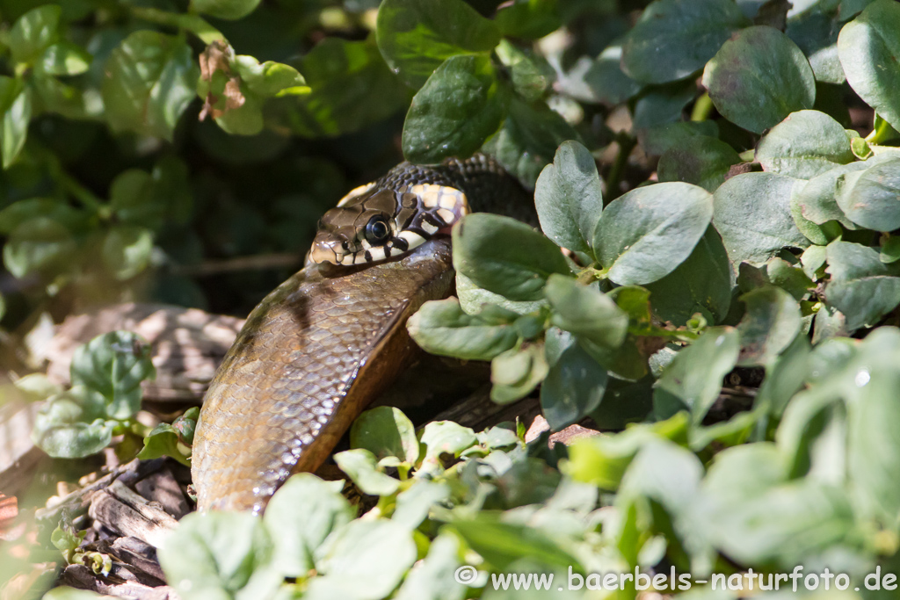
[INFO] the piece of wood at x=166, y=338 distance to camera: 20.4 cm
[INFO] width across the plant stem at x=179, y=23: 0.3 cm
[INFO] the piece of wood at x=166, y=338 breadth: 2.0 cm
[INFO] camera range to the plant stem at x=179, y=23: 18.8 cm
